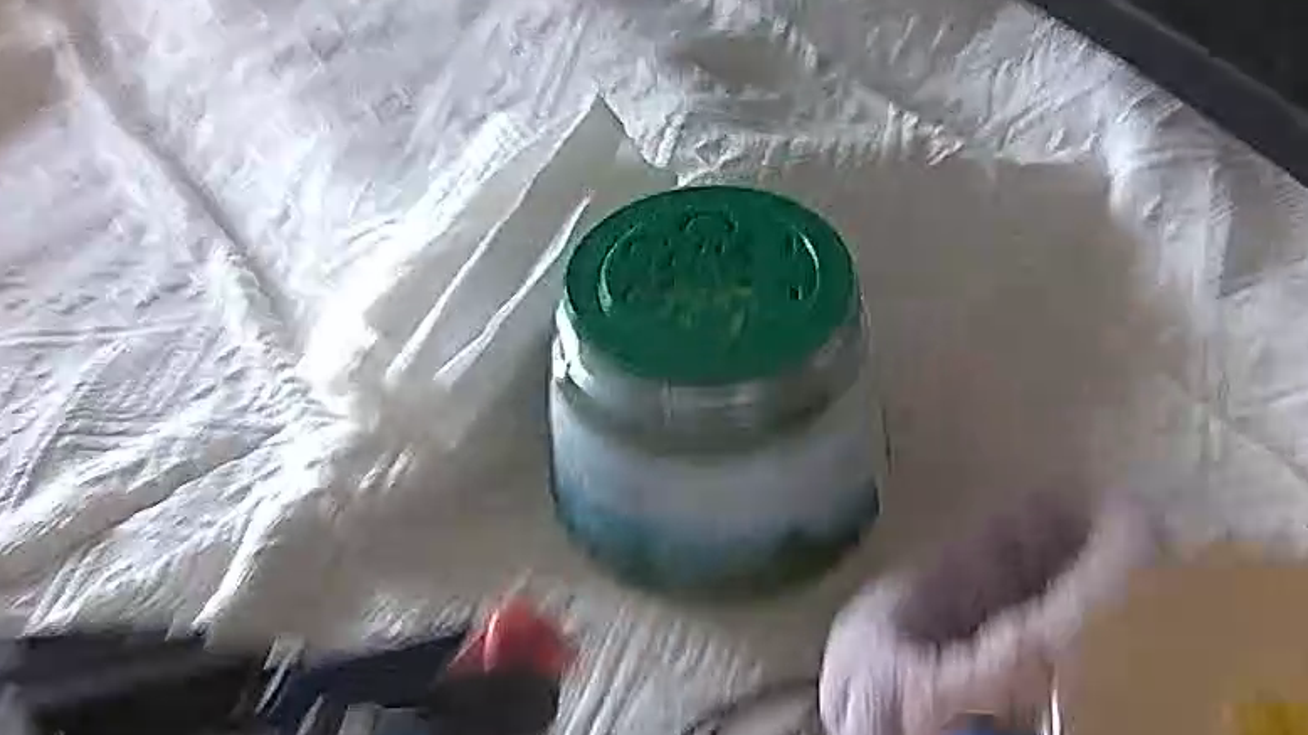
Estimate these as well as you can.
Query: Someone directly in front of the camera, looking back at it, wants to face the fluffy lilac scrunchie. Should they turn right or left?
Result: left
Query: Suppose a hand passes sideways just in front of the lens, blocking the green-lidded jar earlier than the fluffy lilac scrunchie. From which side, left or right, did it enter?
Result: left
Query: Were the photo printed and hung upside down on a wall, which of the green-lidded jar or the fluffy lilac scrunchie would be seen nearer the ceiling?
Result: the fluffy lilac scrunchie
